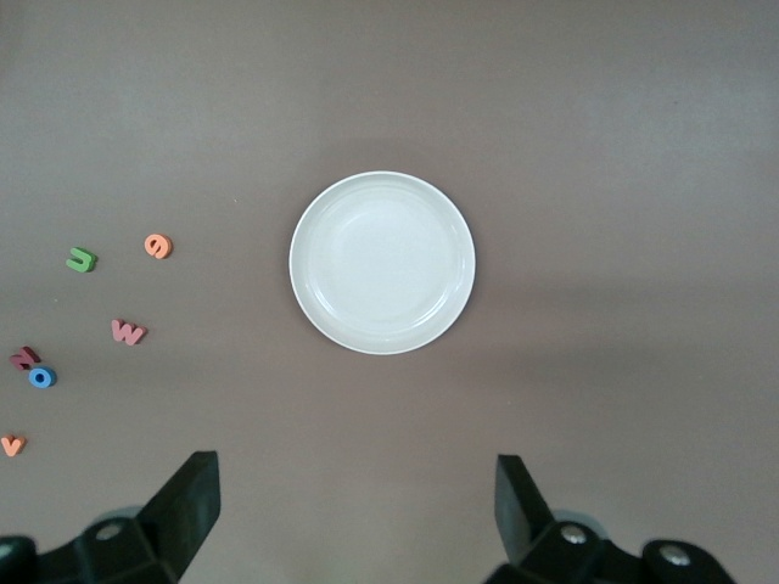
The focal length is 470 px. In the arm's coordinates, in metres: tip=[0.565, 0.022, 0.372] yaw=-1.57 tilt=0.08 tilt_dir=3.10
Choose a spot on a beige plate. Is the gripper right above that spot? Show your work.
Beige plate: pixel (384, 262)
Where the gripper would land: (380, 283)
Error right in the image: about 0.004 m
Error up in the image: about 0.023 m
Image right, in the arm's axes = (cos(yaw), sin(yaw)) = (cos(-1.57), sin(-1.57)) = (0.001, -1.000)
Image up, in the arm's axes = (-sin(yaw), cos(yaw)) = (1.000, 0.001)
Move = error right * image right + error up * image up = 0.004 * (0.001, -1.000) + 0.023 * (1.000, 0.001) = (0.023, -0.004) m
Target = tip + move = (0.565, 0.022) + (0.023, -0.004) = (0.588, 0.018) m
Distance to move = sqrt(0.023^2 + (-0.004)^2) = 0.023 m
Lined up (within 0.02 m)? 0.023 >= 0.02, so no
